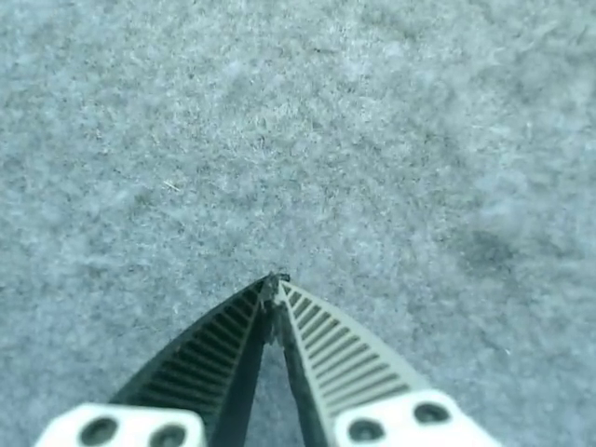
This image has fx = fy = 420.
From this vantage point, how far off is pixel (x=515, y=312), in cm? Approx. 13.4 cm.
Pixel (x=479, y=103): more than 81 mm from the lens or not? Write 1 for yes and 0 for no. 1
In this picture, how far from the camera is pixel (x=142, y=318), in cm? Approx. 14.0 cm.
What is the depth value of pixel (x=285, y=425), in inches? Approx. 5.3 in.
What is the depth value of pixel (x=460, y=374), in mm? Approx. 133 mm.
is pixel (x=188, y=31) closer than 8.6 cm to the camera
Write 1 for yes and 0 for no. 0
